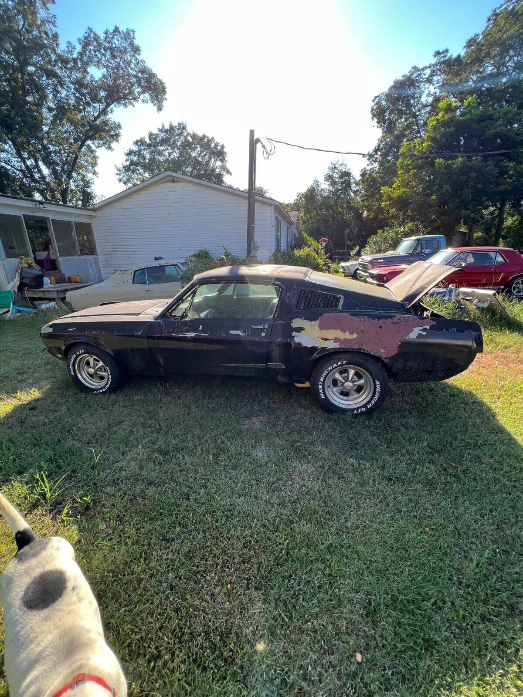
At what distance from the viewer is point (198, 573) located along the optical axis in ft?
5.80

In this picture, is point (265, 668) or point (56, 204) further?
point (56, 204)

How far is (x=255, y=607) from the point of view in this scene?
5.25ft

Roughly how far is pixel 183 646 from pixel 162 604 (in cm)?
23

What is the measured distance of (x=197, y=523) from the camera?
2.07 m

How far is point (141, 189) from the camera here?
42.8 feet

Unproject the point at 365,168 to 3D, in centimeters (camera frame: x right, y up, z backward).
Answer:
(941, 1634, -2781)

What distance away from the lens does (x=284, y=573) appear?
176cm

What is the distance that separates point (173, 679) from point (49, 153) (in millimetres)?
26402

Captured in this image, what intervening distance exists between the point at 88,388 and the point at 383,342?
3.43m

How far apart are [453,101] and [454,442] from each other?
84.6 feet

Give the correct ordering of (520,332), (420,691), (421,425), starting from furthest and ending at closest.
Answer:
(520,332) → (421,425) → (420,691)

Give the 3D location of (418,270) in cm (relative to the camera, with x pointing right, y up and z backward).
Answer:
(187, 93, -365)

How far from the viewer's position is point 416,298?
3010mm

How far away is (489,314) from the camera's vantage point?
6.02 metres

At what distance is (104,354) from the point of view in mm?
3578

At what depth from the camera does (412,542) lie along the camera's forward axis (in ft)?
6.33

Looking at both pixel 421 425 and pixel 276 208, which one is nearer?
pixel 421 425

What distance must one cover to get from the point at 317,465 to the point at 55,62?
26.4 m

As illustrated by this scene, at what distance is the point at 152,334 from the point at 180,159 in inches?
1333

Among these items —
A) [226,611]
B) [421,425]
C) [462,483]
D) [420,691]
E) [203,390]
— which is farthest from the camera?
[203,390]

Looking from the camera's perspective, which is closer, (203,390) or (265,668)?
(265,668)

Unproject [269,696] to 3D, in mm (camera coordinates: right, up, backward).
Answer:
(34, -1486, -1307)
